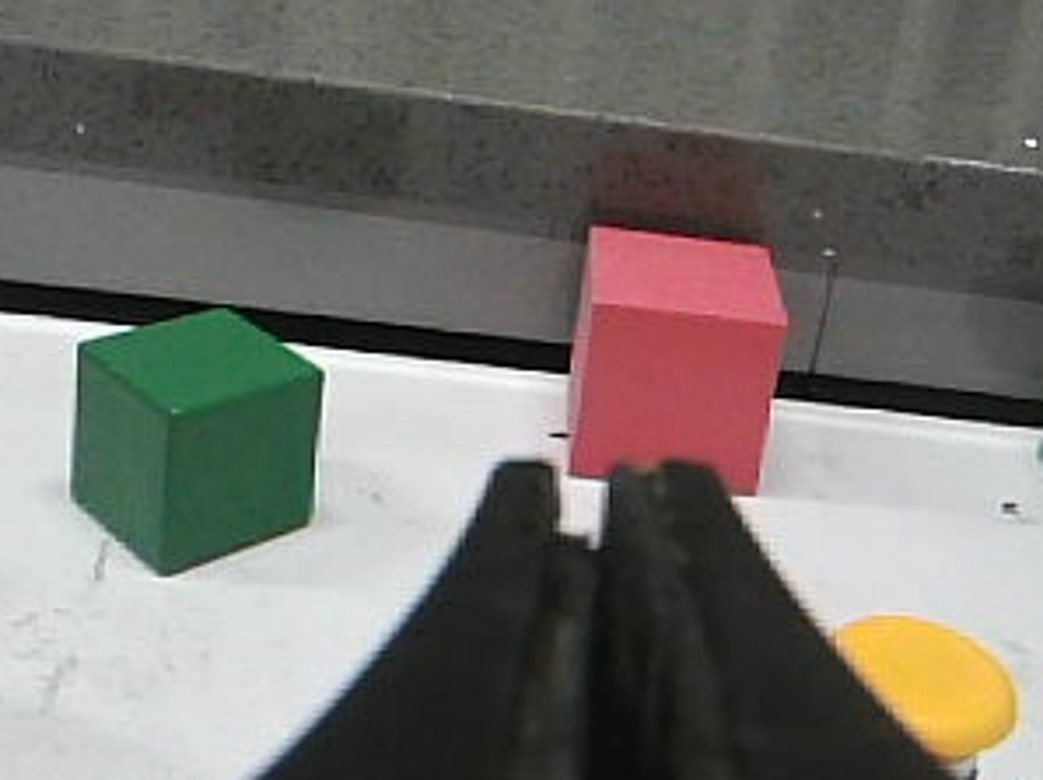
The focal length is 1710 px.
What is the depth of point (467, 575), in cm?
10.2
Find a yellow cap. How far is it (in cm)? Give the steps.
Position in the image: (936, 676)
Endpoints: (873, 615), (997, 739)
Apparent span = √((997 - 873)² + (739 - 615)²) = 175 px
Physical span ≈ 3.4 cm
Distance from the camera = focal length × physical span / apparent span = 1710 × 3.4 / 175 = 33.2 cm
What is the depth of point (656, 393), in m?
0.520
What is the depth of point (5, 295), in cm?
59.3
